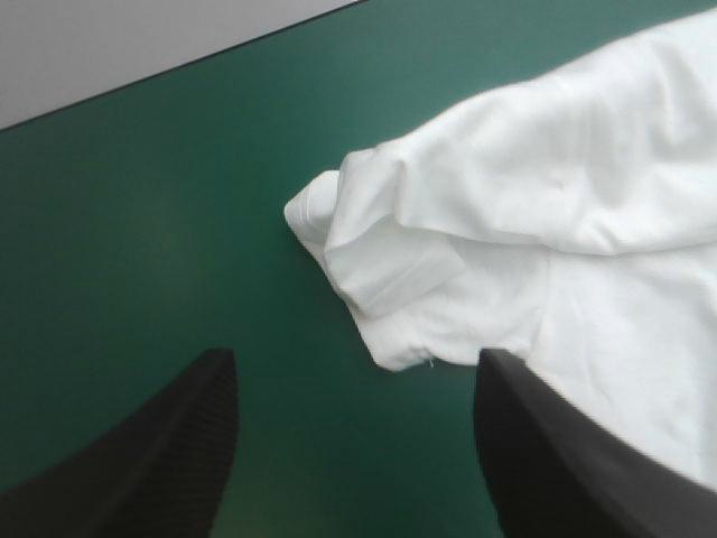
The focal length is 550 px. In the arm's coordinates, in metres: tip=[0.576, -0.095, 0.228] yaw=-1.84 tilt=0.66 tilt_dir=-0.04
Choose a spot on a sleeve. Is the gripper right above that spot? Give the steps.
Sleeve: pixel (392, 281)
Spot straight below the gripper: (413, 390)
Error right in the picture ≈ -0.005 m
Error up in the picture ≈ 0.046 m
Picture right, in the arm's axes = (cos(yaw), sin(yaw)) = (cos(-1.84), sin(-1.84)) = (-0.266, -0.964)
Picture up, in the arm's axes = (-sin(yaw), cos(yaw)) = (0.964, -0.266)
Move = error right × picture right + error up × picture up = -0.005 × (-0.266, -0.964) + 0.046 × (0.964, -0.266) = (0.046, -0.007) m
Target = tip + move = (0.576, -0.095) + (0.046, -0.007) = (0.622, -0.102) m
Distance to move = √(0.046² + (-0.007)²) = 0.047 m
Lined up (within 0.02 m)? 0.047 ≥ 0.02, so no
